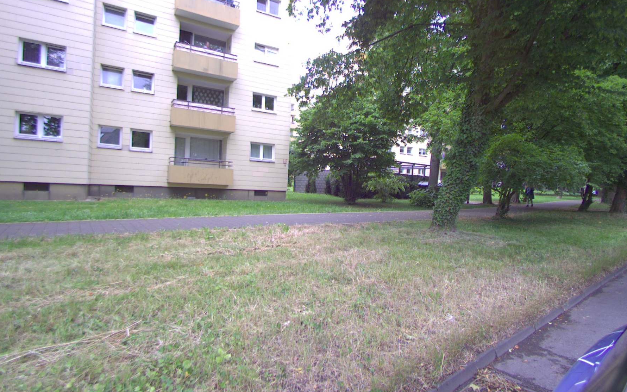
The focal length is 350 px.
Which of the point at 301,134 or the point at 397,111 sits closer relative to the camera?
the point at 397,111

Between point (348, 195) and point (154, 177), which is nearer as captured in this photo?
point (154, 177)

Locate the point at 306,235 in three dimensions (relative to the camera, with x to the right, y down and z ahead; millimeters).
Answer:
(-146, 797, 7376)

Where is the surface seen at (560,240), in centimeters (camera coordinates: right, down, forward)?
(579, 99, 830)

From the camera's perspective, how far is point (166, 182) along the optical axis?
16.9 meters

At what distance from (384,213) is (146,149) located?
11436 mm

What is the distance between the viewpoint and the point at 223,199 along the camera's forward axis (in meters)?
17.6

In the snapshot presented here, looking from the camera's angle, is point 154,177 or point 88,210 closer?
point 88,210

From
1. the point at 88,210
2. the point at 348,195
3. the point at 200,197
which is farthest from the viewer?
the point at 348,195

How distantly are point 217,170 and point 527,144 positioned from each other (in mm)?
13164

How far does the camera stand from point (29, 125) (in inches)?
634

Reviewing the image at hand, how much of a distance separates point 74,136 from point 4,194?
3.10 m

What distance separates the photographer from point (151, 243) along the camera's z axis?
238 inches

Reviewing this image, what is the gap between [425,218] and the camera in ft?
39.3

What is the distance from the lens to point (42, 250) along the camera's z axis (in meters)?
4.92

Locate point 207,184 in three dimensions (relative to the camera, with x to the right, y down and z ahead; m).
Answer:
(-5.45, -0.57, 17.83)

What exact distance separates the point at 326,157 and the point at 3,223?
533 inches

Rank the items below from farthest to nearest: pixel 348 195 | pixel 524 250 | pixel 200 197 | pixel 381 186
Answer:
1. pixel 381 186
2. pixel 348 195
3. pixel 200 197
4. pixel 524 250

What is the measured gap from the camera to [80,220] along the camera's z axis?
8.65 m

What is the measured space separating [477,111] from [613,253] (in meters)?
3.90

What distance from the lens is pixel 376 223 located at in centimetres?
1042

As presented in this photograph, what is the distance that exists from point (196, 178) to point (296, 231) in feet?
33.9

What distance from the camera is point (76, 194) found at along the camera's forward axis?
13914 mm
